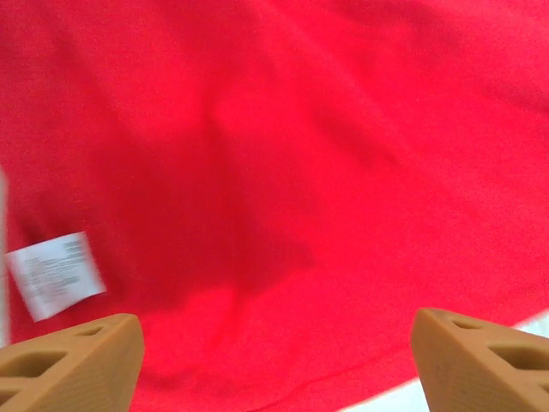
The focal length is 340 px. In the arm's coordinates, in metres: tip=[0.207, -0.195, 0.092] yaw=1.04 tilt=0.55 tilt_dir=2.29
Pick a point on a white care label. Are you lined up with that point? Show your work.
White care label: pixel (56, 273)
Going straight down, the gripper lands at: (244, 282)
Offset right in the picture ≈ -0.084 m
Offset up in the picture ≈ 0.006 m
Picture right, in the arm's axes = (cos(yaw), sin(yaw)) = (cos(1.04), sin(1.04)) = (0.506, 0.862)
Picture up, in the arm's axes = (-sin(yaw), cos(yaw)) = (-0.862, 0.506)
Move = offset right × picture right + offset up × picture up = -0.084 × (0.506, 0.862) + 0.006 × (-0.862, 0.506) = (-0.048, -0.069) m
Goal = tip + move = (0.207, -0.195) + (-0.048, -0.069) = (0.159, -0.264) m
Length of the move = √((-0.048)² + (-0.069)²) = 0.084 m
Lined up (within 0.02 m)? 0.084 ≥ 0.02, so no
